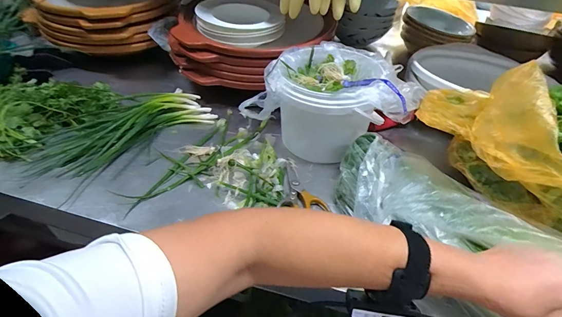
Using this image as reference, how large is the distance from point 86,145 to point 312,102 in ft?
1.391

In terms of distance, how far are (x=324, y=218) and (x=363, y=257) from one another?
47mm

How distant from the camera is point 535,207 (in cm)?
51.0

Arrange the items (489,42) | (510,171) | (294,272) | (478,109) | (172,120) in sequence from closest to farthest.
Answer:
(294,272) → (510,171) → (478,109) → (172,120) → (489,42)

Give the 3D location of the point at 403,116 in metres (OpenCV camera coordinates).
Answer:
(0.247, -0.085, 0.636)

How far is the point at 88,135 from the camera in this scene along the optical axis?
1.991 feet

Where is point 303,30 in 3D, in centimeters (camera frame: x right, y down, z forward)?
(5.8, -32.7, 80.1)

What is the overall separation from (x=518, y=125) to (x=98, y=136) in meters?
0.701

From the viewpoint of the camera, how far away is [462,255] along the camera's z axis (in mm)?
288

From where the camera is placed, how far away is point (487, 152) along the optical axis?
19.55 inches

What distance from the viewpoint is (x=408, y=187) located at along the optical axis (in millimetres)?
404

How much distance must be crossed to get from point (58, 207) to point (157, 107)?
0.273m

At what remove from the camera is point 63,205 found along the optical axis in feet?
1.600

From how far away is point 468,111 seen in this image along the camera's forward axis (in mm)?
554

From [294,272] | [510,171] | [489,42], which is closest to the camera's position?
[294,272]

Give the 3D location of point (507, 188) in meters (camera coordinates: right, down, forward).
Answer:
(0.381, 0.051, 0.529)

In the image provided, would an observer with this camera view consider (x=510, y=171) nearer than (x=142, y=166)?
Yes

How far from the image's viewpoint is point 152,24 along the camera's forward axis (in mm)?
800

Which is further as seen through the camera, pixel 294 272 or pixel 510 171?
pixel 510 171

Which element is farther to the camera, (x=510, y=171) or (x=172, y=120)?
(x=172, y=120)

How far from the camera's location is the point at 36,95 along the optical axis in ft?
2.015

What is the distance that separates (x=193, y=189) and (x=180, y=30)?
374 mm

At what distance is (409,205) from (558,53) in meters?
1.064
